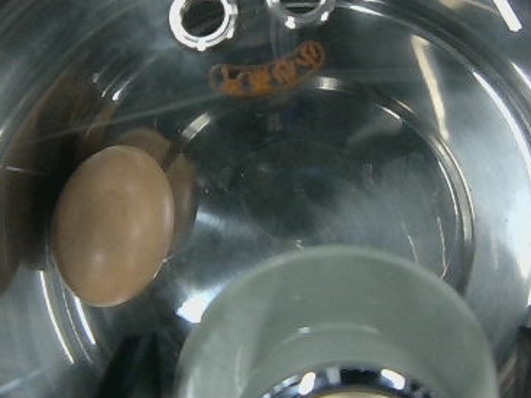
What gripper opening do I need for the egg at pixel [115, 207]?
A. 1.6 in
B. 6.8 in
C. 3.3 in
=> A
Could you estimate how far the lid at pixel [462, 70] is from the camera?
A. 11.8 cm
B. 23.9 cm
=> B
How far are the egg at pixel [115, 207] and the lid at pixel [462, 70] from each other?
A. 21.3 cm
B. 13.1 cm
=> B
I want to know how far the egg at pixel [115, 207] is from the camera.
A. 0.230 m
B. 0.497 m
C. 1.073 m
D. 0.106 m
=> A
